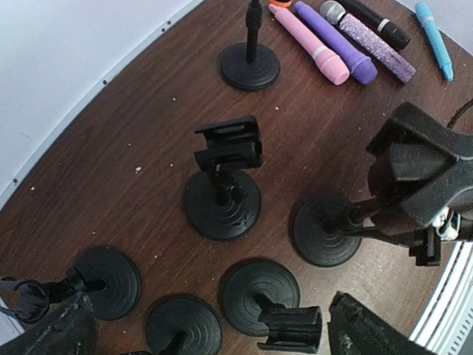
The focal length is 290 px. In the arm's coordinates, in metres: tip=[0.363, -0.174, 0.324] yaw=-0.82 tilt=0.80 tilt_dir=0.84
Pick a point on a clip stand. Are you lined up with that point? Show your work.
Clip stand: pixel (229, 208)
Going straight down, the gripper lands at: (233, 283)
Error right in the image ≈ -0.004 m
Error up in the image ≈ 0.105 m
Image right, in the arm's axes = (cos(yaw), sin(yaw)) = (cos(-0.82), sin(-0.82)) = (0.682, -0.731)
Image up, in the arm's axes = (-sin(yaw), cos(yaw)) = (0.731, 0.682)
Move = error right × image right + error up × image up = -0.004 × (0.682, -0.731) + 0.105 × (0.731, 0.682) = (0.074, 0.075) m
New position = tip + move = (0.363, -0.174) + (0.074, 0.075) = (0.437, -0.099) m
Length of the move = √(0.074² + 0.075²) = 0.105 m
Lined up (within 0.02 m)? 0.105 ≥ 0.02, so no
